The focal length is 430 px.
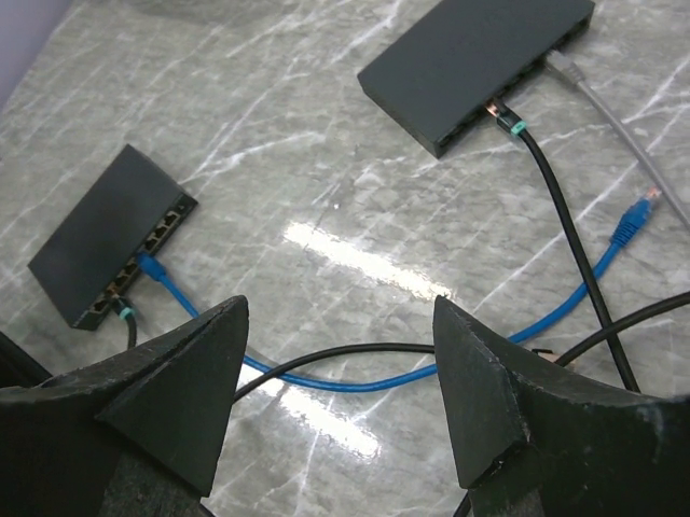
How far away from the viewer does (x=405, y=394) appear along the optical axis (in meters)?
0.297

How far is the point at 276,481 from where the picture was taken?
307 mm

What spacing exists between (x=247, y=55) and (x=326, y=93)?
4.45 inches

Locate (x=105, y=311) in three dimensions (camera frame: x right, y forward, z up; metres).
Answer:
(-0.231, 0.393, -0.052)

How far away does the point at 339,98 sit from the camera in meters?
0.389

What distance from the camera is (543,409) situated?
0.204 feet

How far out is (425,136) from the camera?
12.69 inches

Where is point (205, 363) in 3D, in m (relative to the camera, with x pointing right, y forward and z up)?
(-0.038, 0.109, -0.028)

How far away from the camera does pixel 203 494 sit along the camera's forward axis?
0.108 m

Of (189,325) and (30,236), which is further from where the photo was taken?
(30,236)

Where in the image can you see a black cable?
(562, 217)

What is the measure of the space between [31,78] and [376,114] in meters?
0.493

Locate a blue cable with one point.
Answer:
(356, 387)

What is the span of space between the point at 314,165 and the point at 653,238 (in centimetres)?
26.2

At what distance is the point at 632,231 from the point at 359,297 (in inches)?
7.51

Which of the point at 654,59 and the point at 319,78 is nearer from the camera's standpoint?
the point at 654,59

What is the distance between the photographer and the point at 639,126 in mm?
300

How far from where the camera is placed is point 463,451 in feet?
0.352

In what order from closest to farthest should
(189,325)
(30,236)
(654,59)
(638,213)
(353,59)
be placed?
(189,325) → (638,213) → (654,59) → (353,59) → (30,236)
